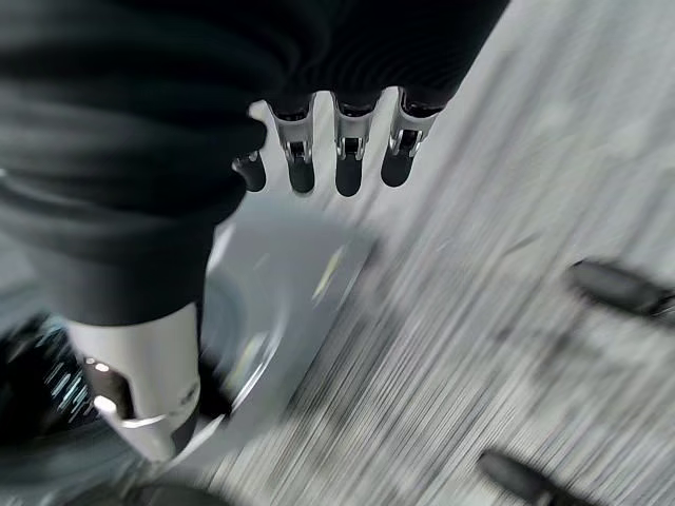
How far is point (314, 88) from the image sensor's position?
0.085 metres

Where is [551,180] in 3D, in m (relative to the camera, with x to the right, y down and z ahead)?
(0.370, -0.140, 0.537)

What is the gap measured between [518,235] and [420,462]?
44.5 cm

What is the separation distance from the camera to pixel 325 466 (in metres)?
0.729

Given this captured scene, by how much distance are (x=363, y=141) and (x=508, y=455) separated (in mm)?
600

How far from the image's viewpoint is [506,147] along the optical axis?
0.573 meters

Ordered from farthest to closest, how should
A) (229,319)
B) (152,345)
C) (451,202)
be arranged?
(451,202) > (229,319) > (152,345)

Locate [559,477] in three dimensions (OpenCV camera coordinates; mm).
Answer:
(363, 318, 504)

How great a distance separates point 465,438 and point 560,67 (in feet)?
2.089

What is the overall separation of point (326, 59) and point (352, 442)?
750 millimetres

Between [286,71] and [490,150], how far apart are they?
0.628 m

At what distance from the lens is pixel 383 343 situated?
2.197 ft

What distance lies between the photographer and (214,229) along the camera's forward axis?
0.243 feet

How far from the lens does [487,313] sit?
22.55 inches

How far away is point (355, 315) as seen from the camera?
0.699 m

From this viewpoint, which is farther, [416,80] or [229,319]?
[229,319]

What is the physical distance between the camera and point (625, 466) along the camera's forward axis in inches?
18.09

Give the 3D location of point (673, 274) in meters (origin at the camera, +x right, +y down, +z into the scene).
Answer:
(0.483, 0.009, 0.451)

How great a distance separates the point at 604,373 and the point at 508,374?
0.410 ft

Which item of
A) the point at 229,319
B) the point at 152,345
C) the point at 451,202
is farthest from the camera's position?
the point at 451,202

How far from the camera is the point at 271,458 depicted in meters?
0.808

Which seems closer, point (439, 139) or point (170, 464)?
point (170, 464)
